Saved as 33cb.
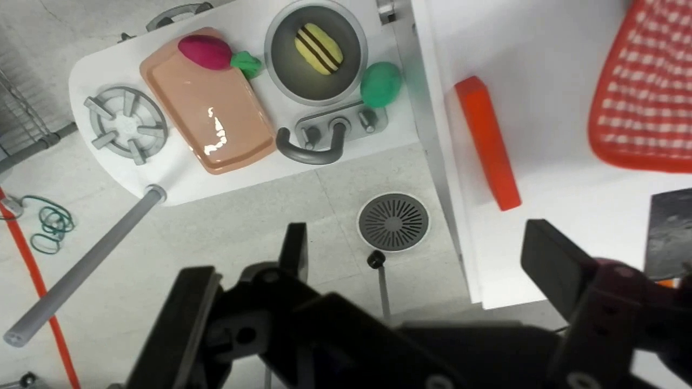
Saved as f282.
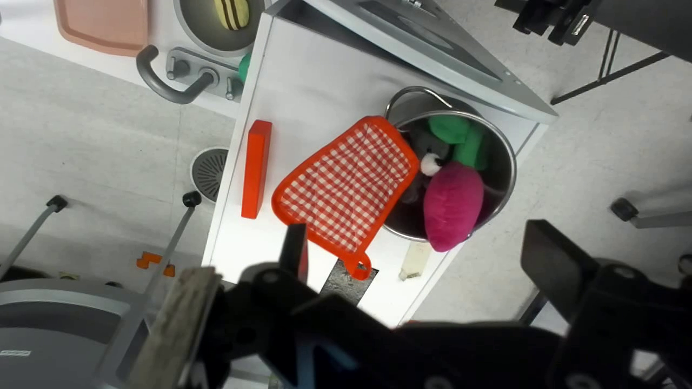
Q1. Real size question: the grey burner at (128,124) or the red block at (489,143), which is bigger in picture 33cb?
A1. the grey burner

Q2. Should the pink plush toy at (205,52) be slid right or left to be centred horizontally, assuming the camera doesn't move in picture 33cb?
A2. right

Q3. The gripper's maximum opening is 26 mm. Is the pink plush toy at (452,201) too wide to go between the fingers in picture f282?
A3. yep

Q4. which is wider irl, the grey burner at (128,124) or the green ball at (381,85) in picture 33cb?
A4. the grey burner

